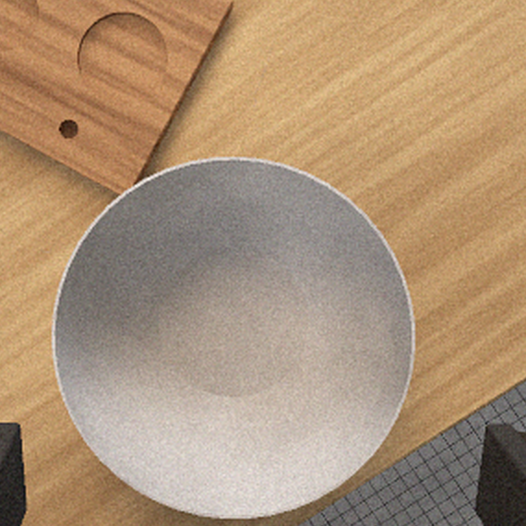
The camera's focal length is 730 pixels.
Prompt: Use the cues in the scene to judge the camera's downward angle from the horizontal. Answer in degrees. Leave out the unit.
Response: 88

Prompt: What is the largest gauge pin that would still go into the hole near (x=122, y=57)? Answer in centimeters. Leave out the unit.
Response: 4

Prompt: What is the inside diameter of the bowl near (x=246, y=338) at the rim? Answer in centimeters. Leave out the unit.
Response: 12

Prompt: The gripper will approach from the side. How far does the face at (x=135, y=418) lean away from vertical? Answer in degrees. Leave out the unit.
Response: 34

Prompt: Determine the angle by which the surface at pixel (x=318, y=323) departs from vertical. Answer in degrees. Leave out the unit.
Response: 52

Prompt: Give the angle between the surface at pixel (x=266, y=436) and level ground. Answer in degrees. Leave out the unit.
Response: 47

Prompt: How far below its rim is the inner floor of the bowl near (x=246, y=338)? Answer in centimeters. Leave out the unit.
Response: 5

